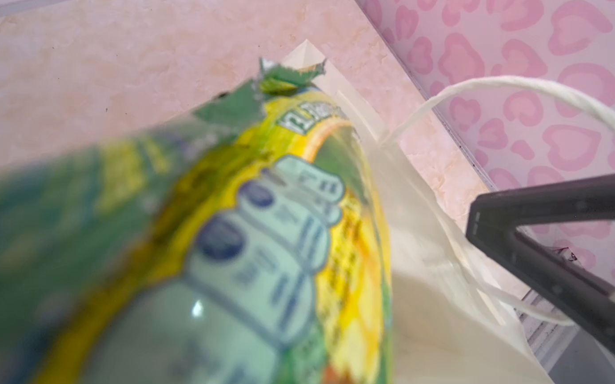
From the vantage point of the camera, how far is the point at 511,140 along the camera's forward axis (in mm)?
474

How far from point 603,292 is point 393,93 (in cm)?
46.4

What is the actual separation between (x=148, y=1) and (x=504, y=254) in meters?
0.57

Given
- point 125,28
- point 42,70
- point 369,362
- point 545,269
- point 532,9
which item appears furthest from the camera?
point 125,28

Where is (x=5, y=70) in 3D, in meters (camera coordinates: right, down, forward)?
(-0.373, -0.141, 0.422)

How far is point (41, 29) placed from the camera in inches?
17.57

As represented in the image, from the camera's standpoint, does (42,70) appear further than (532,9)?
Yes

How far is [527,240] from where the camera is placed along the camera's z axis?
0.10 meters

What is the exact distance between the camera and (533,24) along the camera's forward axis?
378 millimetres

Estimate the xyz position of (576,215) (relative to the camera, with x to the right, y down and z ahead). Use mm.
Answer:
(79, 6, 79)

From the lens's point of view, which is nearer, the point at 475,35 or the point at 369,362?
the point at 369,362

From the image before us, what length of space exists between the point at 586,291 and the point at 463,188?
42.5 centimetres

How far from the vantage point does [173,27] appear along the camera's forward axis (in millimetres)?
479

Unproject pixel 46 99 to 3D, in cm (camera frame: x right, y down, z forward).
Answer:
(-32.3, -10.8, 41.7)

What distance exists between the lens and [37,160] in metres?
0.39

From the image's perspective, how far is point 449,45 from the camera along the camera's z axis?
0.50m

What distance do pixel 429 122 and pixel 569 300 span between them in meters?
0.46

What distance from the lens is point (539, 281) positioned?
8.9 cm

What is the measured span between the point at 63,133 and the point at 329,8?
17.14 inches

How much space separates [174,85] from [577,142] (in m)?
0.58

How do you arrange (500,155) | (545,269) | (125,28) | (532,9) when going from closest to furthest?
(545,269)
(532,9)
(125,28)
(500,155)

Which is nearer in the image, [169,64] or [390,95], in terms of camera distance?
[169,64]

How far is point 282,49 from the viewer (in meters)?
0.50
